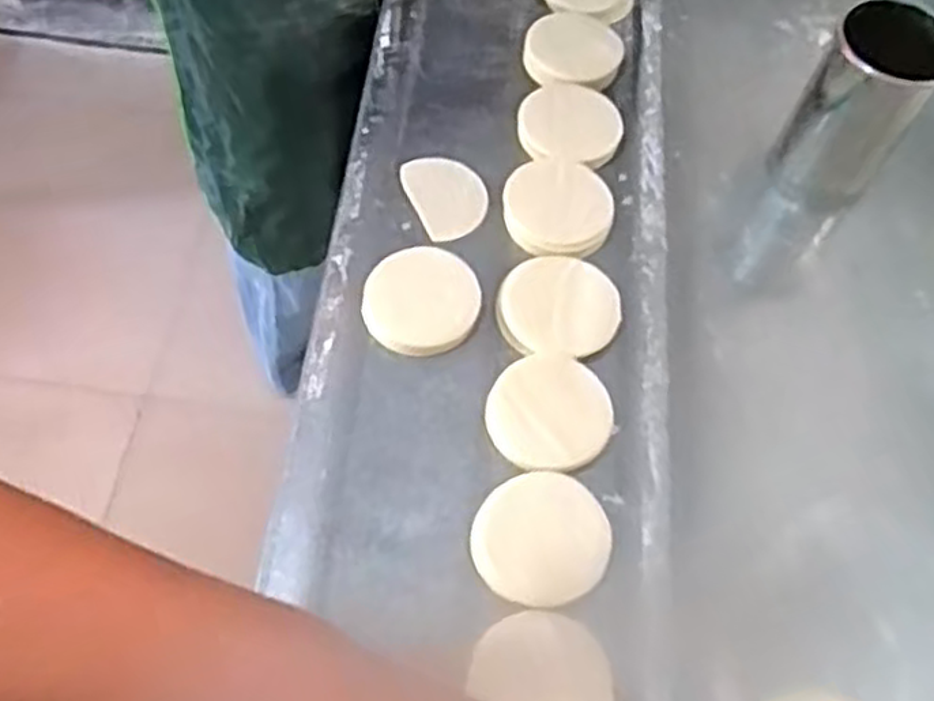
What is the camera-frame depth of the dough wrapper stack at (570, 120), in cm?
80.5
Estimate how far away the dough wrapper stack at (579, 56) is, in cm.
85.1
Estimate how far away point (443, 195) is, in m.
0.777
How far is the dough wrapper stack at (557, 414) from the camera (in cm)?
66.7
